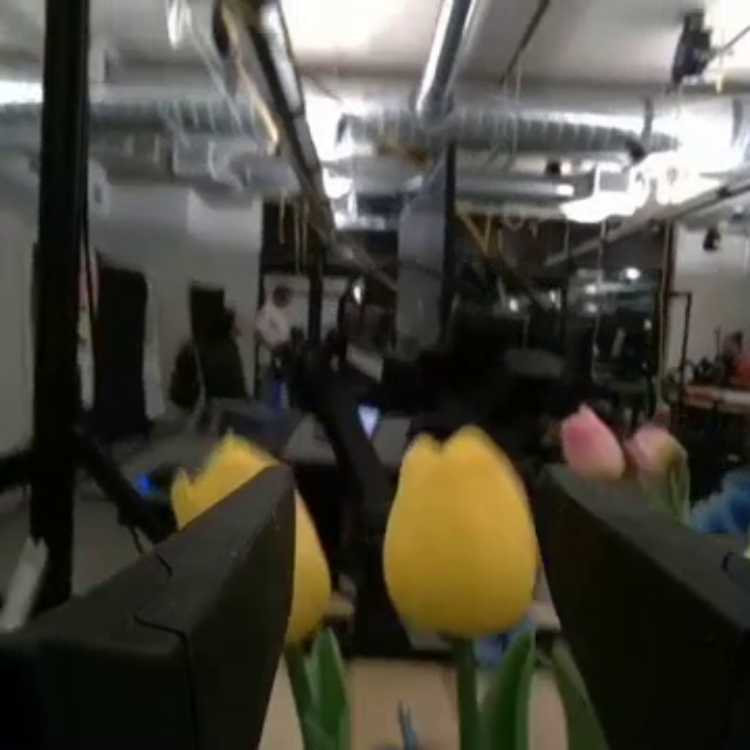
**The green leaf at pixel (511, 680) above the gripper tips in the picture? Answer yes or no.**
no

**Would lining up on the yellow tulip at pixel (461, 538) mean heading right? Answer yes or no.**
yes

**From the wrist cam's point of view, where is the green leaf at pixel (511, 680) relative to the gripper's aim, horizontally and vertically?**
2.9 cm right / 7.8 cm down

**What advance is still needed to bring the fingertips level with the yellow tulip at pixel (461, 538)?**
3.4 cm

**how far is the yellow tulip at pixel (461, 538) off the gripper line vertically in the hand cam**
3.2 cm down

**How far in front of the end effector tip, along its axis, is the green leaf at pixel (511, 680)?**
3.9 cm

